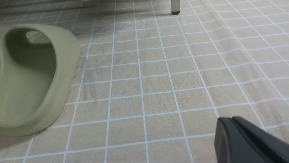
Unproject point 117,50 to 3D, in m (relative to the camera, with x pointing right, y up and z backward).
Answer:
(-0.062, 0.067, -0.402)

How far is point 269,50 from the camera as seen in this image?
361 mm

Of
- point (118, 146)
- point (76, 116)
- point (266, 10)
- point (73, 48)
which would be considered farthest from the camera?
point (266, 10)

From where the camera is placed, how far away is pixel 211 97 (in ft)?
0.964

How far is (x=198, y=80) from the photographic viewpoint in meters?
0.322

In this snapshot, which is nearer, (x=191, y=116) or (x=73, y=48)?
(x=191, y=116)

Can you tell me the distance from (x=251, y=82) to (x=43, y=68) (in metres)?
0.335

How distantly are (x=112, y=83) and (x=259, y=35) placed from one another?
292 mm

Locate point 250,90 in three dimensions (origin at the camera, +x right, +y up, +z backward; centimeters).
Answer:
(14.7, -0.8, -29.7)

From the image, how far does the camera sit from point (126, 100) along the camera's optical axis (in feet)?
0.995

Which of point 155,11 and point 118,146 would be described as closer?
point 118,146

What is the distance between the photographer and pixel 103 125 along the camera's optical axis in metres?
0.274

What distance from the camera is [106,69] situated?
0.363 meters

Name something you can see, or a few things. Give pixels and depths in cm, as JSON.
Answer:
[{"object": "rack leg", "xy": [175, 7], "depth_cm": 48.5}]

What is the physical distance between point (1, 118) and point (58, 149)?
0.086 meters

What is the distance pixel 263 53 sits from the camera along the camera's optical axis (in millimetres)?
356

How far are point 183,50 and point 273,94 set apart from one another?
16.4 centimetres

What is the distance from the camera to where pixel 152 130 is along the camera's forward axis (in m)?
0.263
